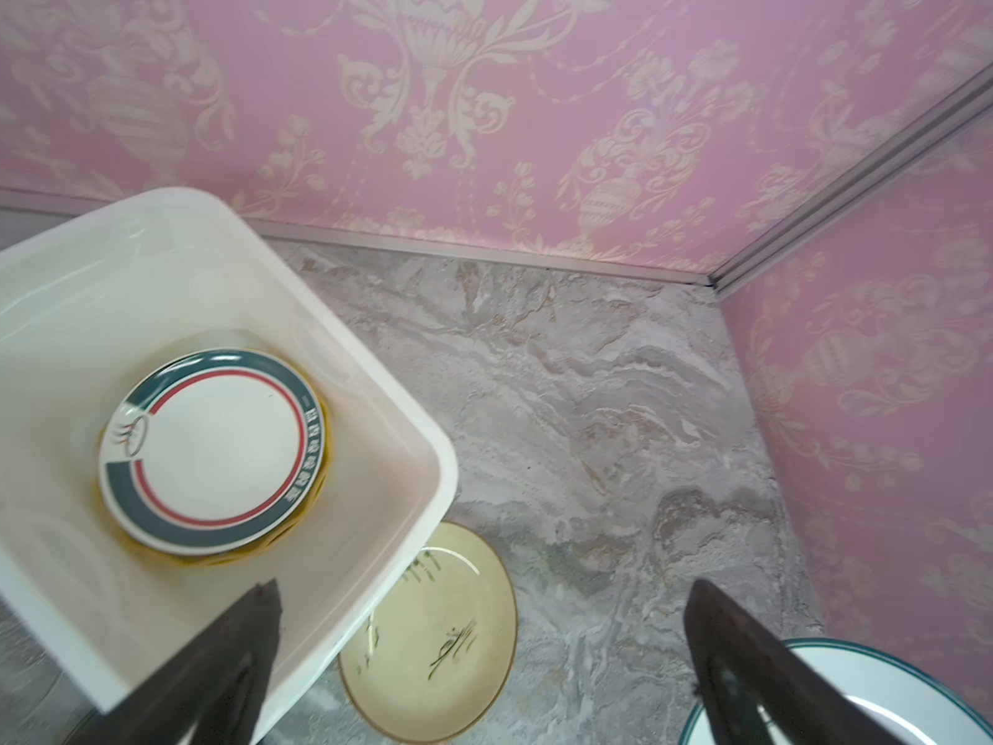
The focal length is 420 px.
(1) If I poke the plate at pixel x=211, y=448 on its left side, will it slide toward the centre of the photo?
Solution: yes
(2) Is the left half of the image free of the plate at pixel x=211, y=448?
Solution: no
